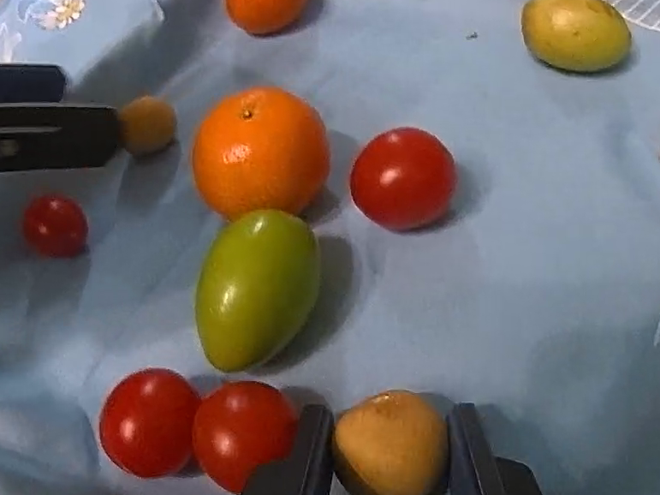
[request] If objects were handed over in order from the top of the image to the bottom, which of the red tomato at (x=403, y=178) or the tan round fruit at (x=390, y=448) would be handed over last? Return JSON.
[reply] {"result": "the tan round fruit"}
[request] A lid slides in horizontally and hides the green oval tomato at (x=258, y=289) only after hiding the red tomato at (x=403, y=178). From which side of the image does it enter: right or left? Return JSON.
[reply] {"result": "right"}
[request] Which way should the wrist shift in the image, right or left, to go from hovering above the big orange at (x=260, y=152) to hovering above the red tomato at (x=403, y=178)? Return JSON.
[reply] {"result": "right"}
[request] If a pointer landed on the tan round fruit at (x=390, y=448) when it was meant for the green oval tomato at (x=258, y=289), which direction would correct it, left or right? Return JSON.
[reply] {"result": "left"}
